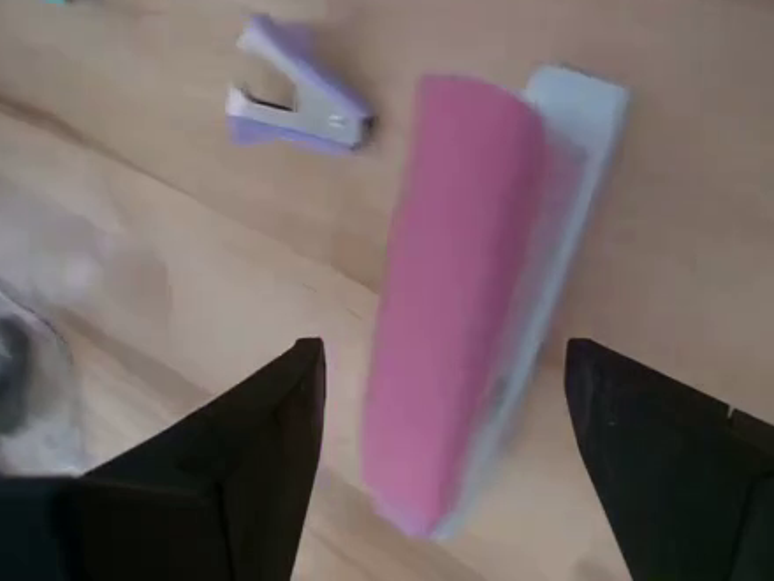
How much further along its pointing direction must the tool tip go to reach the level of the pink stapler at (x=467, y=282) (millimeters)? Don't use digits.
Twenty-two millimetres

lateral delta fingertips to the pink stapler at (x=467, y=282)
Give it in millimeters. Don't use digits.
Right by five millimetres

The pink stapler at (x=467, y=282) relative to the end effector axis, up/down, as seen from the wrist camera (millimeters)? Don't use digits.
Up by nine millimetres

